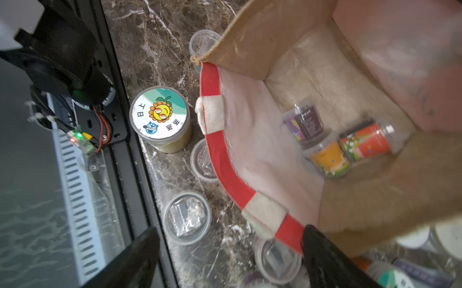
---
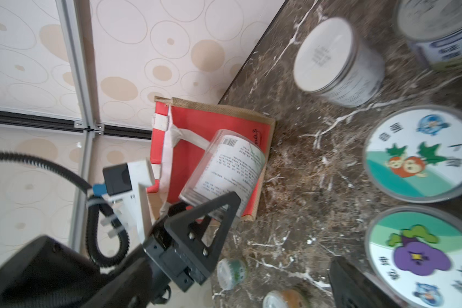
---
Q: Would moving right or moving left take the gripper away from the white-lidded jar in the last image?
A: Left
